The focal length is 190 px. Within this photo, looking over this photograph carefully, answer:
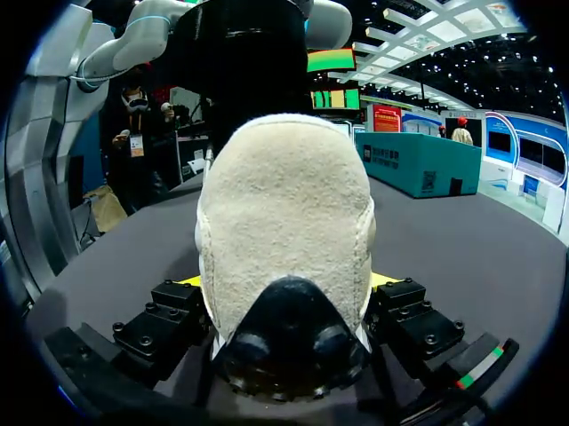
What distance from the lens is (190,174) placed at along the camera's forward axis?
1889 mm

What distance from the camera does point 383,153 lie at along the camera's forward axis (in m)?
0.460

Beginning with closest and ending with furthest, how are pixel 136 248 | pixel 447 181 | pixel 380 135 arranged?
pixel 136 248
pixel 447 181
pixel 380 135

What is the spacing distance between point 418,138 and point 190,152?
2193mm

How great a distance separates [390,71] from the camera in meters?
4.926

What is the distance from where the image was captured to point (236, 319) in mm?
55

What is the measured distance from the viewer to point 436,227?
21.8 centimetres

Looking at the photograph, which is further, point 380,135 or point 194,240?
point 380,135

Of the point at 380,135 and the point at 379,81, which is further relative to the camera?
the point at 379,81

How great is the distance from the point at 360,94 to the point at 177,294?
25.281ft

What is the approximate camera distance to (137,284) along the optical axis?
13.3 cm

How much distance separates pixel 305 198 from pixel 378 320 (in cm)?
6.7

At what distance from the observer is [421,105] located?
5433 millimetres

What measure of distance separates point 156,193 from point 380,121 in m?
7.217

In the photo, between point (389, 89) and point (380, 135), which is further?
point (389, 89)

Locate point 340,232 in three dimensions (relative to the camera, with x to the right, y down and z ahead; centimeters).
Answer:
(1.7, 0.9, 5.8)

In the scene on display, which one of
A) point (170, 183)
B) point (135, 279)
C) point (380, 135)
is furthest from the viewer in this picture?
point (170, 183)

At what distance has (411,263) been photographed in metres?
0.159

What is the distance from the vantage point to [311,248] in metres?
0.056

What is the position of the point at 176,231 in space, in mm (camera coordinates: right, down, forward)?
(-169, 41, 247)

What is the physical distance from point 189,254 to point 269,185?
18.5cm

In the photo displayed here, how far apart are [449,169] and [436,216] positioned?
17.6cm

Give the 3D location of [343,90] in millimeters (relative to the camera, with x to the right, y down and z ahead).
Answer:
(2058, -4276, 5921)
